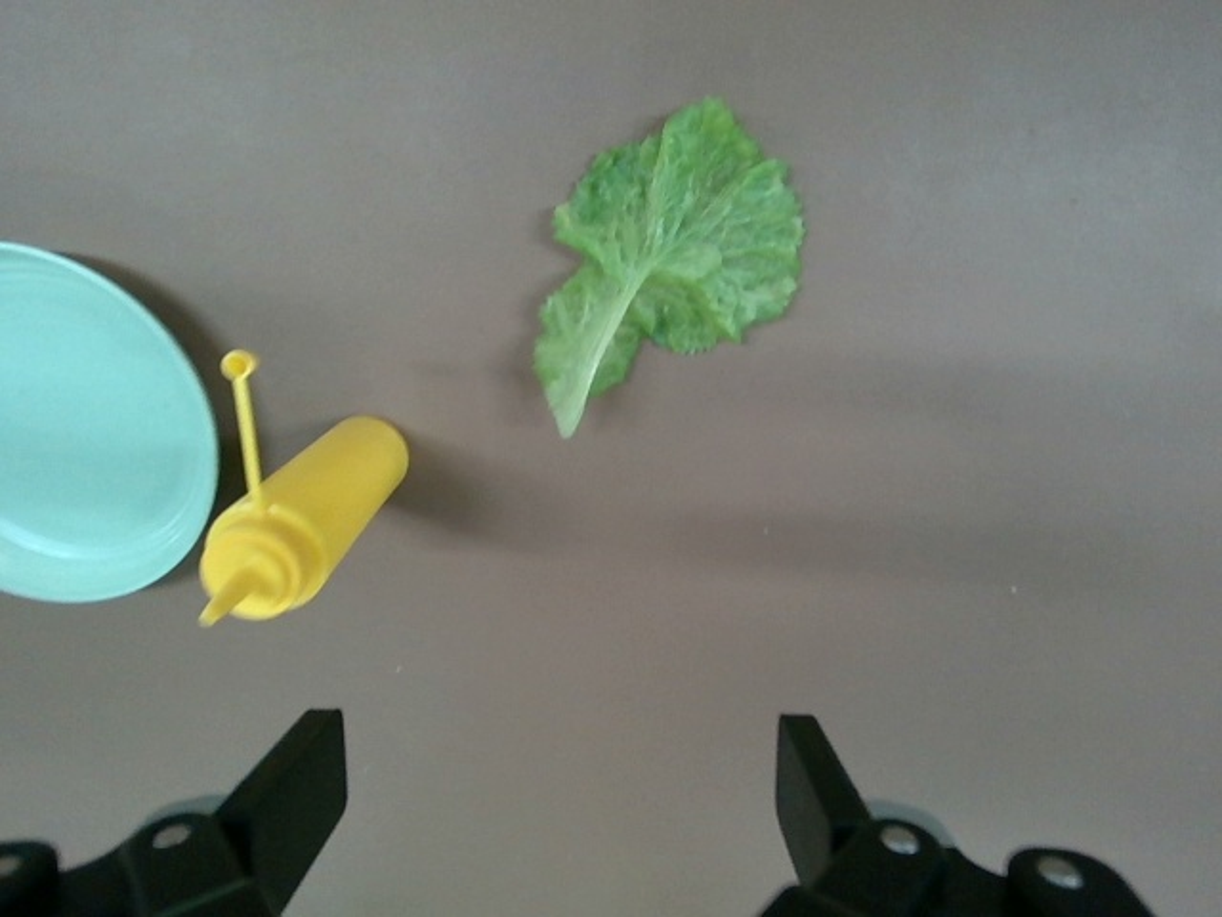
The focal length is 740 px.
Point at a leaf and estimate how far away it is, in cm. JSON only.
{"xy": [680, 218], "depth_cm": 36.1}
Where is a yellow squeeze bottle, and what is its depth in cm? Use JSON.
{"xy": [277, 543], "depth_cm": 27.7}
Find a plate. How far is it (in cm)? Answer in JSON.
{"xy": [107, 428], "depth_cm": 41.1}
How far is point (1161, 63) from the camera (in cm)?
35.5
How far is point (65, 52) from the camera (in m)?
0.359
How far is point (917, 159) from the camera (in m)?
0.369
